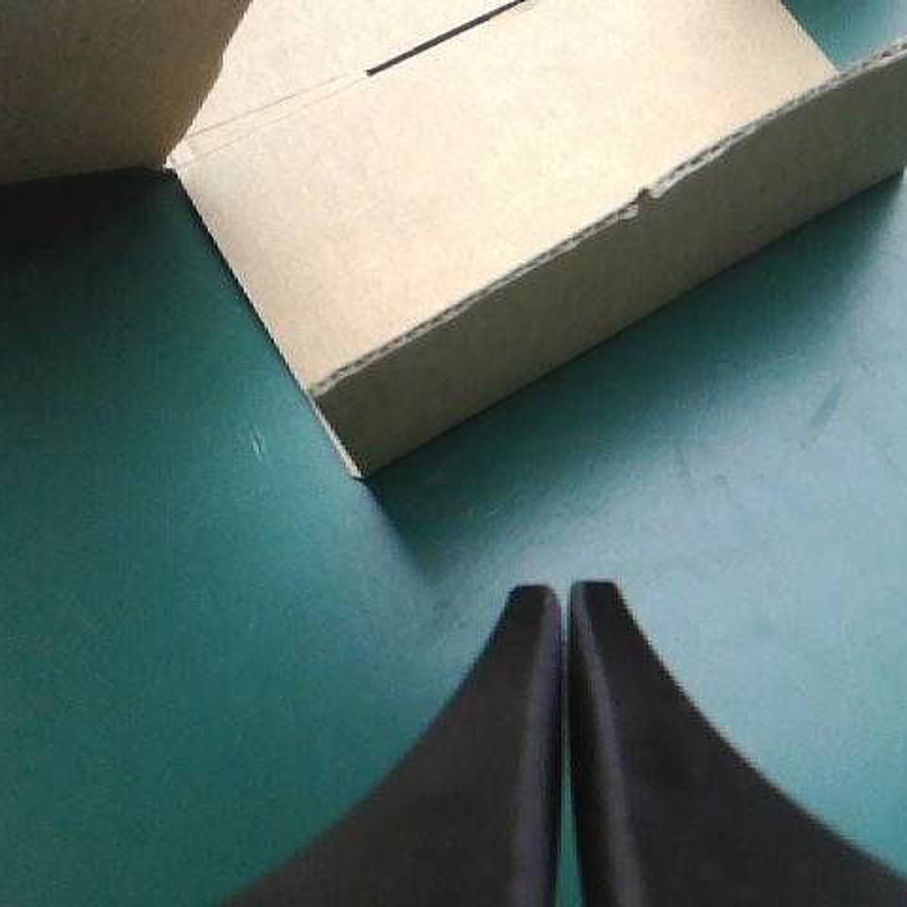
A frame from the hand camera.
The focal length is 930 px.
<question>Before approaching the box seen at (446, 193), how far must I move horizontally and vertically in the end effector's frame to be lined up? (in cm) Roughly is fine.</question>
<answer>left 3 cm, up 4 cm</answer>
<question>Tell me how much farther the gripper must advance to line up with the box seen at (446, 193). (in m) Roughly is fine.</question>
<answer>0.15 m</answer>
